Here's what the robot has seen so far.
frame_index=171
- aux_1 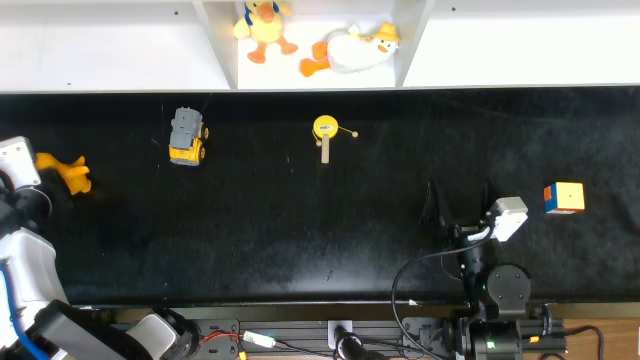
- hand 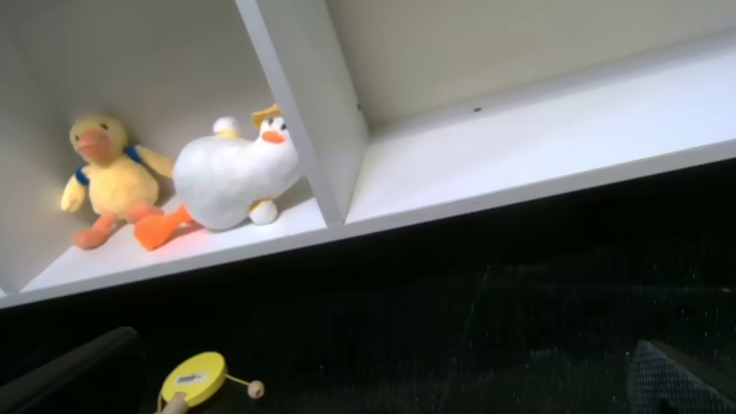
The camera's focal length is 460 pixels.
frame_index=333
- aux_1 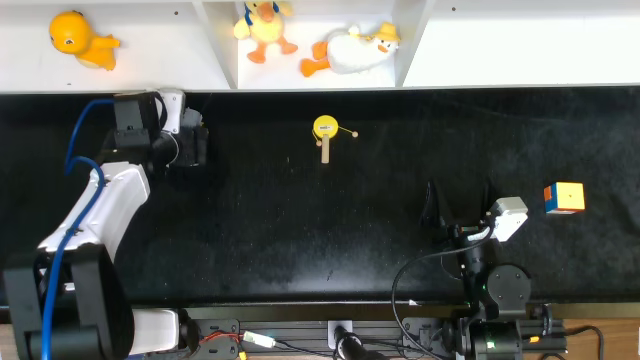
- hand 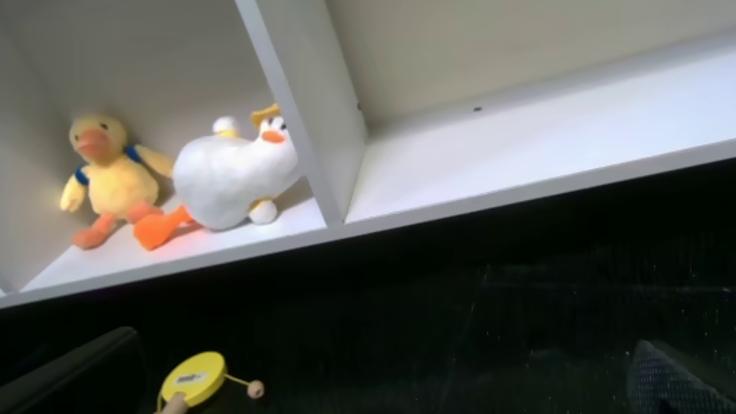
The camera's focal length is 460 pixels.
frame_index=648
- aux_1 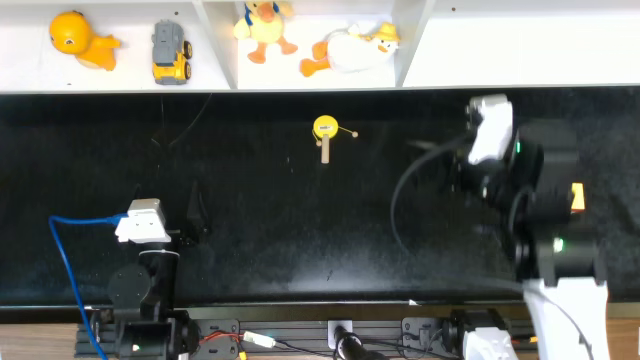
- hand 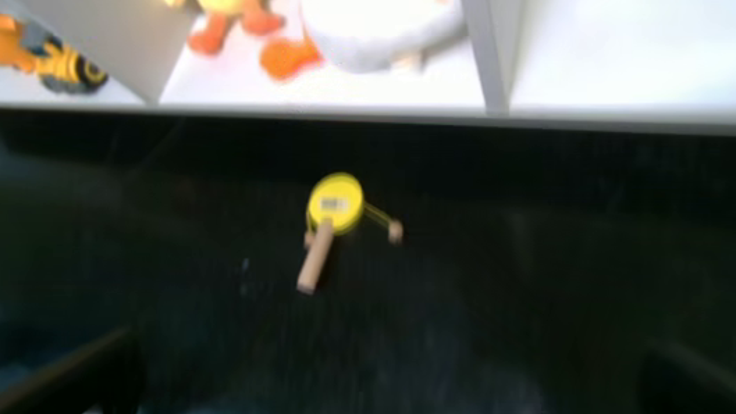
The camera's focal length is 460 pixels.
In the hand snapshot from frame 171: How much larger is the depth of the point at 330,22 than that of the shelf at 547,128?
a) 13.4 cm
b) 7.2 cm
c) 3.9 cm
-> b)
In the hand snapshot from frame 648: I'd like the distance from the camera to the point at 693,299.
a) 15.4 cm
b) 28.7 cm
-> b)
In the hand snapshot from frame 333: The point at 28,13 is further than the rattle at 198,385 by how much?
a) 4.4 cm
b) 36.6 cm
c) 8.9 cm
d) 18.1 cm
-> c)
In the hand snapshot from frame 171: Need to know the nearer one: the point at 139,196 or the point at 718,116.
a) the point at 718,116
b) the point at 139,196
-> a)
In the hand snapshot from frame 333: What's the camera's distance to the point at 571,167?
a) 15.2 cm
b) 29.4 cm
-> b)
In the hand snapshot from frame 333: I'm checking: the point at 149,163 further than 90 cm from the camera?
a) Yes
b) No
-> b)
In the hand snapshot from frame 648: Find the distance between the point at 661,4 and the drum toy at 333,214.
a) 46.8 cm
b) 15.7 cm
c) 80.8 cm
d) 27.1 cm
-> d)
